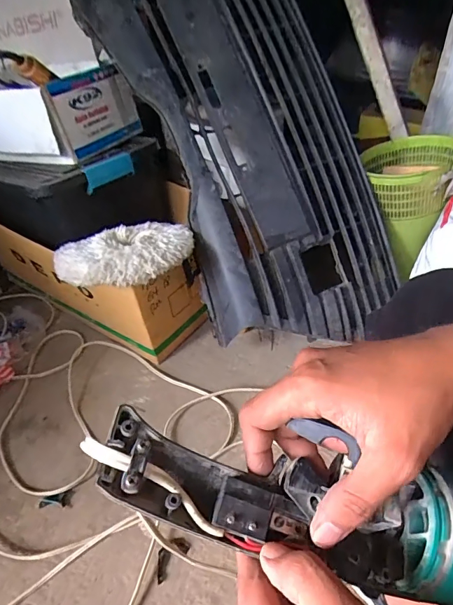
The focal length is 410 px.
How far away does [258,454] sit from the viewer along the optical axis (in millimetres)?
236

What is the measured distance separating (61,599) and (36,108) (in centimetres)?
79.7

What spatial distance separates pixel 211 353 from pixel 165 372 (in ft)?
0.37

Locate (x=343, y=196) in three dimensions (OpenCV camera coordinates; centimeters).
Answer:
(23.8, -20.4, 82.8)

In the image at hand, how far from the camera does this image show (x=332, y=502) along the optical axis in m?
0.20

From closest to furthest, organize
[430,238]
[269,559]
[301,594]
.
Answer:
1. [301,594]
2. [269,559]
3. [430,238]

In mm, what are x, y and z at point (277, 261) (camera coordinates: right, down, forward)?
(103, -73, 790)

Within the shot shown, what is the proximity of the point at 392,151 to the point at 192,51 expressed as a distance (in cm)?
47.6

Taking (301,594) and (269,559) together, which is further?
(269,559)

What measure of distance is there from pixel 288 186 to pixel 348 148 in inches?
5.72

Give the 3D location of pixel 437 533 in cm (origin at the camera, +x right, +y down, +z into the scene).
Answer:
(12.1, 13.2, 20.9)

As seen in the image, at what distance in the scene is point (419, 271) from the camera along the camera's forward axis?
0.80 m

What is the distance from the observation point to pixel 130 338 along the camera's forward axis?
902 millimetres

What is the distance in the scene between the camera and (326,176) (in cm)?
82.1

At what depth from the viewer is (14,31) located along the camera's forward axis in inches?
42.15

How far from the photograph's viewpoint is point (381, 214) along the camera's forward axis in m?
0.87

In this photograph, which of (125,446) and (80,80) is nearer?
(125,446)

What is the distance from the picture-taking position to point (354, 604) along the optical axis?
0.558ft

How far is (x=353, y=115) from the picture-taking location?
1.27m

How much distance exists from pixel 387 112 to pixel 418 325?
2.243 feet

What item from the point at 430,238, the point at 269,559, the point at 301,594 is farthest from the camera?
the point at 430,238

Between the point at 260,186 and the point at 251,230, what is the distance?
8.4 centimetres

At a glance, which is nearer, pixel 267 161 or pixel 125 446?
pixel 125 446
